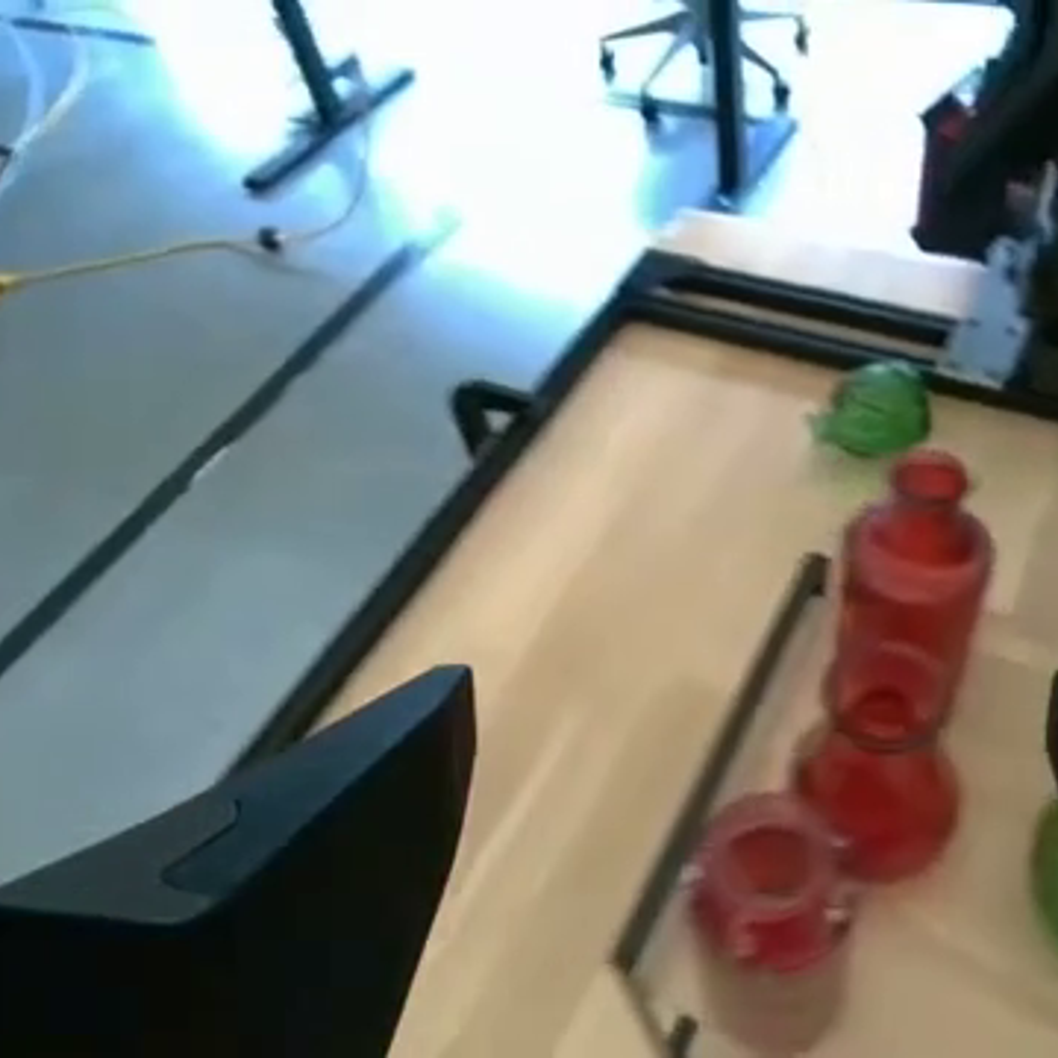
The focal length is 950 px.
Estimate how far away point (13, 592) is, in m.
1.909
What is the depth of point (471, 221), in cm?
261.6
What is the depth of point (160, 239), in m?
2.704
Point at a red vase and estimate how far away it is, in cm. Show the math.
Pixel: (918, 545)
Opposite edges: (844, 548), (986, 585)
Apparent span = sqrt((986 - 844)**2 + (585 - 548)**2) = 147 px
Actual span ~ 5.4 cm
Depth = focal length * actual span / apparent span = 950 * 5.4 / 147 = 34.9 cm
